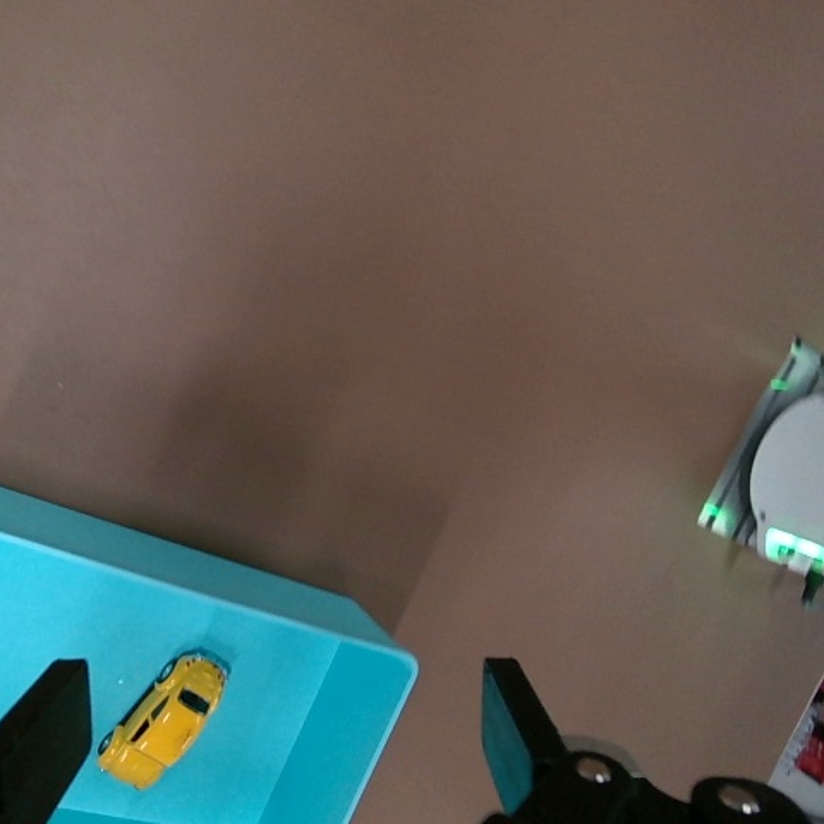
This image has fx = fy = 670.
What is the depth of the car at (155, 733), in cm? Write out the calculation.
Real span ~ 10.2 cm
Edge pixels: (119, 778), (215, 662)
Span in the image = sqrt((215 - 119)**2 + (778 - 662)**2) = 151 px
Depth = focal length * real span / span in the image = 670 * 10.2 / 151 = 45.3 cm
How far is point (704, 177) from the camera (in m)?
0.55
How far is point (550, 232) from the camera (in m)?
0.52
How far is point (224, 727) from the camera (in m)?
0.52
